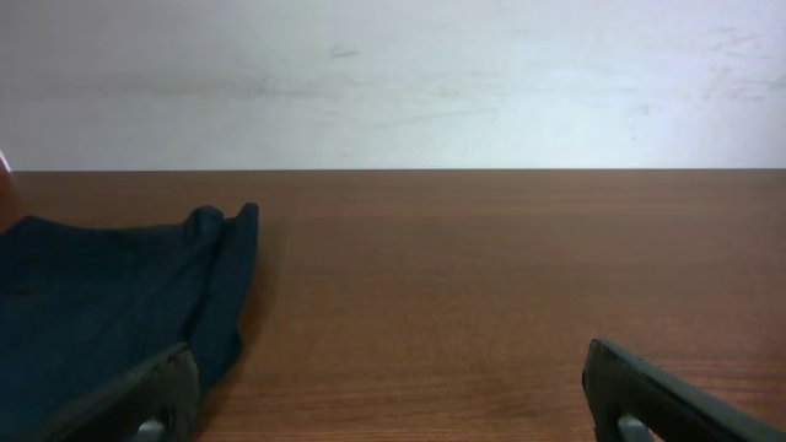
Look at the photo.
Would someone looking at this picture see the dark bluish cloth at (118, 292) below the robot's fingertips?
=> no
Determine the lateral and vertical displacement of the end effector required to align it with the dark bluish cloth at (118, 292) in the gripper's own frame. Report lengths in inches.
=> 8.7 inches to the left, then 4.6 inches down
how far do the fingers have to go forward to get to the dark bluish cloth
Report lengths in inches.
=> 7.4 inches
